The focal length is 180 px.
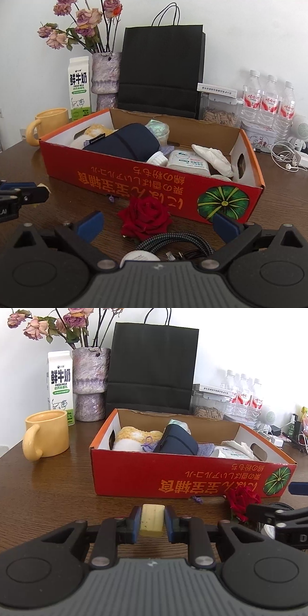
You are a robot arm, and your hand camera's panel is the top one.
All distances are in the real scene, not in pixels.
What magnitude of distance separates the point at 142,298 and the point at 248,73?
24.47 inches

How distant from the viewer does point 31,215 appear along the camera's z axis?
0.19 metres

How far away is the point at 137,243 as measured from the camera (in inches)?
6.69

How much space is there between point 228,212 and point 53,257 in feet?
0.60

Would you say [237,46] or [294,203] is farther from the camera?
[237,46]

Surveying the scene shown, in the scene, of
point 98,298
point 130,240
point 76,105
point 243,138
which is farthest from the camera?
point 76,105

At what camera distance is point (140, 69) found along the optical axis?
19.66 inches

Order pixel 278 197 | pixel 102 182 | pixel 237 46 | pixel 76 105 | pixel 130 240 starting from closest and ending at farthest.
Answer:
pixel 130 240 → pixel 102 182 → pixel 278 197 → pixel 237 46 → pixel 76 105

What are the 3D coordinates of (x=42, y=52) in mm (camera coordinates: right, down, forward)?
(-630, -595, 727)

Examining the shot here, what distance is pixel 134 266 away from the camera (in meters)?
0.05

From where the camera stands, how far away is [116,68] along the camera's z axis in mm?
531

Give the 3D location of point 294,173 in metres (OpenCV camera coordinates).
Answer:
(0.350, 0.039, 0.336)

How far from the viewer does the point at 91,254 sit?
0.06 metres

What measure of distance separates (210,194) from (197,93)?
0.36 metres

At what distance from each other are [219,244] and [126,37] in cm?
58.8

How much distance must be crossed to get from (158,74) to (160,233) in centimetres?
44.8

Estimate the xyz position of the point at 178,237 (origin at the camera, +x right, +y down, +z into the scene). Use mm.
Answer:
(24, 83, 162)

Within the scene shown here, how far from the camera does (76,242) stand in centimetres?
6.5

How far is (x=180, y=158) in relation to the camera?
26.1cm

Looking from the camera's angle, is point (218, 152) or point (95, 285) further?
point (218, 152)

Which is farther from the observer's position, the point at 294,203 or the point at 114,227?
the point at 294,203

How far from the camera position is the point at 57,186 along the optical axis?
0.26m

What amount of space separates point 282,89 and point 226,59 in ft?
0.68
